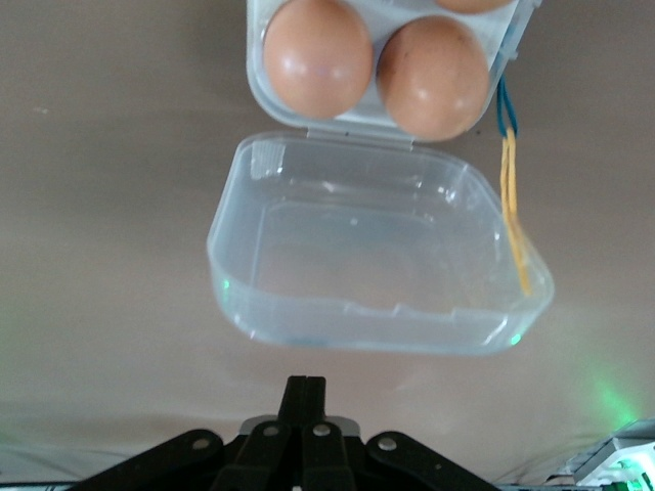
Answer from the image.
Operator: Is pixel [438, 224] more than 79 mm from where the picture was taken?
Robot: Yes.
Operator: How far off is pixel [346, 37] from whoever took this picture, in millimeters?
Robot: 140 mm.
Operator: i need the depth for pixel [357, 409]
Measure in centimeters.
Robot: 44.4 cm.
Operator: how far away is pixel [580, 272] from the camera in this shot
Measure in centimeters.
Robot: 29.6 cm.
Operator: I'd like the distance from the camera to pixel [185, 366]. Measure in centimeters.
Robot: 37.0 cm.
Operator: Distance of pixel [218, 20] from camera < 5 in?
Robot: No.
